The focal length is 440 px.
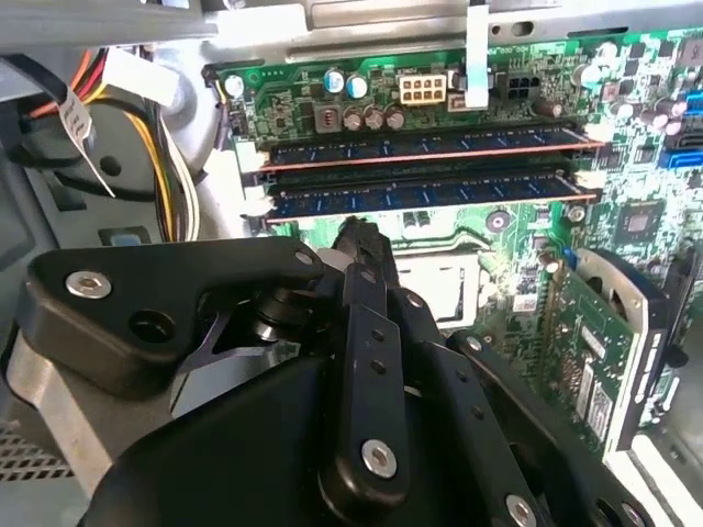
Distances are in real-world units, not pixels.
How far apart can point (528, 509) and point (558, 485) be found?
0.074 ft

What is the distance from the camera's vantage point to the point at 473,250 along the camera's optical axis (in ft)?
0.74

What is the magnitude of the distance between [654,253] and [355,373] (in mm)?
222

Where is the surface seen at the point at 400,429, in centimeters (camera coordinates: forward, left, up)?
(6.9, -0.8, -2.7)

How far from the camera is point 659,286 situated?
0.23m

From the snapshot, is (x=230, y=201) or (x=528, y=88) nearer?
(x=528, y=88)

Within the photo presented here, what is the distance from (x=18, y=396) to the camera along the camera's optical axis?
0.228 feet

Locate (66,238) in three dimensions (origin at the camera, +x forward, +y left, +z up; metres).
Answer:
(0.231, 0.152, 0.013)

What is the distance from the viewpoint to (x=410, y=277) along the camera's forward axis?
0.23 meters

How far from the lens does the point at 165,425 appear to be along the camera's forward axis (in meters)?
0.06

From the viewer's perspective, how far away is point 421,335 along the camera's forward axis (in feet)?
0.35

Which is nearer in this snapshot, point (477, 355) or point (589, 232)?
point (477, 355)

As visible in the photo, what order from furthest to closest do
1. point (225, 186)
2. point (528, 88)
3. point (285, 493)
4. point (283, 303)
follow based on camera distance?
point (225, 186) → point (528, 88) → point (283, 303) → point (285, 493)

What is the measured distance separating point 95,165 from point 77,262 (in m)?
0.17

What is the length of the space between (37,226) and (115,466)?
21.7cm

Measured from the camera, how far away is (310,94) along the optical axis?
188 millimetres

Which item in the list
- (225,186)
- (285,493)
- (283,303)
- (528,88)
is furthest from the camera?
(225,186)

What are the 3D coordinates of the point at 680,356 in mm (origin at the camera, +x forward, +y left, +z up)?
(258, -198, -56)

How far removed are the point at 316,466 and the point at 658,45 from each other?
0.710 feet

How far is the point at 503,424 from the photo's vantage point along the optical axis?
0.10 meters

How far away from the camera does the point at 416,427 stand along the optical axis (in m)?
0.08

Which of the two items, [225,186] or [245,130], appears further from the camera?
[225,186]

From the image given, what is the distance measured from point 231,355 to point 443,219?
0.15m
